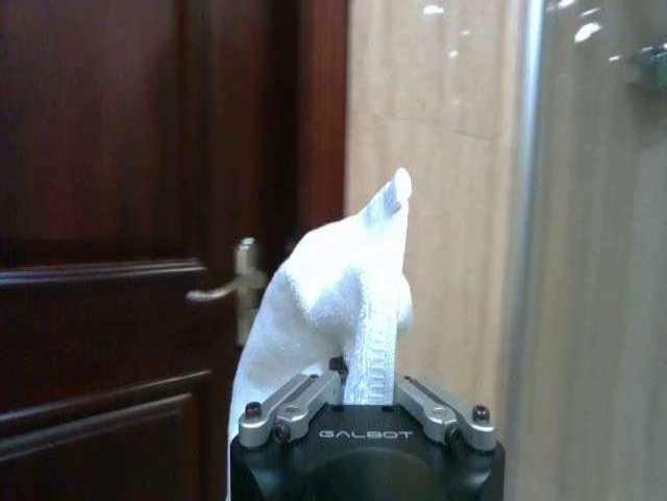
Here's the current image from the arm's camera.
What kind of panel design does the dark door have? Raised rectangular panels
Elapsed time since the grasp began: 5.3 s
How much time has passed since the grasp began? 5.3 seconds
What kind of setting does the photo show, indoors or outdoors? Indoors
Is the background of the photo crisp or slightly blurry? The background is slightly blurry.
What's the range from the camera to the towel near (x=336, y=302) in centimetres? 17.9
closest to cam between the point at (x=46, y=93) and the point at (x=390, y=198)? point at (x=390, y=198)
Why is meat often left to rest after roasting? Resting helps the meat keep its juices when it is cut.
